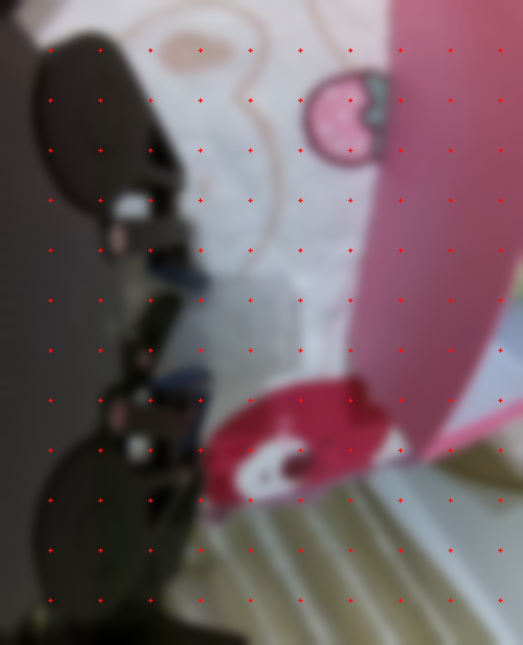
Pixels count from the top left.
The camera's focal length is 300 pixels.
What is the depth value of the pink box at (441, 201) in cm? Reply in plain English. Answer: The camera sees the pink box at (441, 201) at a depth of 11.8 centimetres.
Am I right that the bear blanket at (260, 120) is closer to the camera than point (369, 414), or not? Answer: Yep
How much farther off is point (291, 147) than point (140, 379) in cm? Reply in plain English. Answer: The range offset of point (291, 147) beyond point (140, 379) is 4.0 centimetres.
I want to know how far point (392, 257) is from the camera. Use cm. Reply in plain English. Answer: Point (392, 257) sits 16.2 centimetres from the camera.
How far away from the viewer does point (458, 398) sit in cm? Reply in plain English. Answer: Measured from the camera, point (458, 398) is 11.8 centimetres away.
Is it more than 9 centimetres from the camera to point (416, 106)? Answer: Yep
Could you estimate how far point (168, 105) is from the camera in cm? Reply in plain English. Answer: From the lens, point (168, 105) is about 11.3 centimetres away.
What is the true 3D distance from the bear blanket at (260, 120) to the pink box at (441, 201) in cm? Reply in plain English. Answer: A straight line from the bear blanket at (260, 120) to the pink box at (441, 201) would be 10.0 centimetres long.
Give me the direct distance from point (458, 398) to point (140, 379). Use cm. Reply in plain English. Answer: Going straight from point (458, 398) to point (140, 379) covers 13.7 centimetres.
